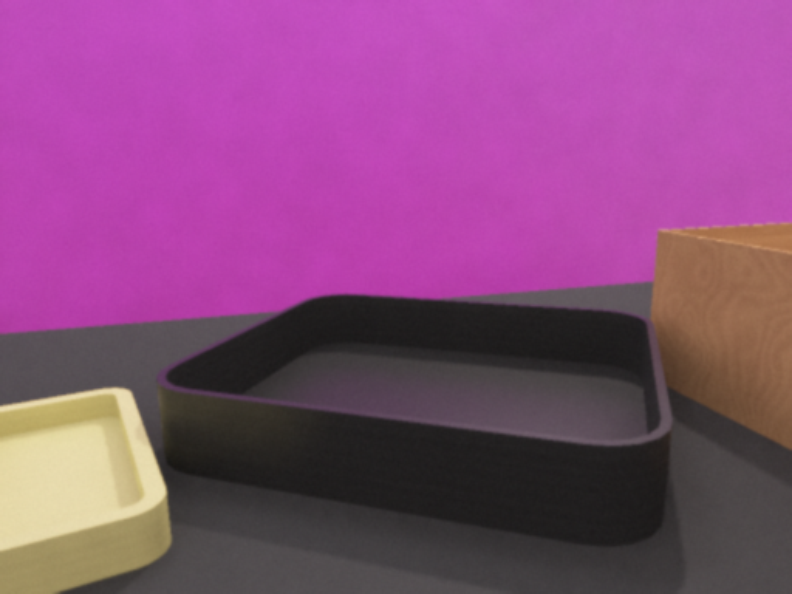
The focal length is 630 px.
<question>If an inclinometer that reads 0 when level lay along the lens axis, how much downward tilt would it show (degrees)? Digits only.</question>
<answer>13</answer>
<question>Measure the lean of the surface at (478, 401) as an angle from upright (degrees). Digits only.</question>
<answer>90</answer>
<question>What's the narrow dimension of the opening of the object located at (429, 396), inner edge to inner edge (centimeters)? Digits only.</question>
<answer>15</answer>
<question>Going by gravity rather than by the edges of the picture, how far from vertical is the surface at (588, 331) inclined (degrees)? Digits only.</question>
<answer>0</answer>
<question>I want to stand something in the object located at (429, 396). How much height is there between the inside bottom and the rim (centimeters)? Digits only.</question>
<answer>3</answer>
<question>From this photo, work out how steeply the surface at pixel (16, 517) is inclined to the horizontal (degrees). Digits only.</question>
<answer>0</answer>
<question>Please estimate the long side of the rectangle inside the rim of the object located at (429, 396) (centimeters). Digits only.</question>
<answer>17</answer>
